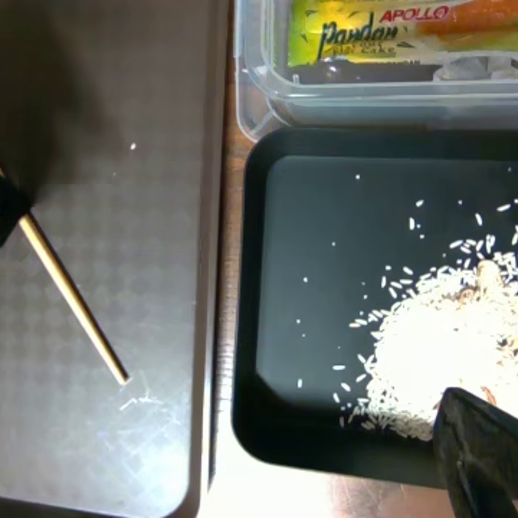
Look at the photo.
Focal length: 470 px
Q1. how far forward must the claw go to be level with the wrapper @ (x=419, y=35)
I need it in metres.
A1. 0.197 metres

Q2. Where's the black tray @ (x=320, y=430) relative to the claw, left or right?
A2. right

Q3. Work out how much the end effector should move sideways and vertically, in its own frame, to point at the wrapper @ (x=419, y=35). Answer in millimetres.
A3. right 114 millimetres, up 76 millimetres

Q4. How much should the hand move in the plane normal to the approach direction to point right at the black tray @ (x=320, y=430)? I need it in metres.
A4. right 0.075 metres, down 0.149 metres

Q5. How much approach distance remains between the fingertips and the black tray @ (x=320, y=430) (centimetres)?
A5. 14.9 centimetres

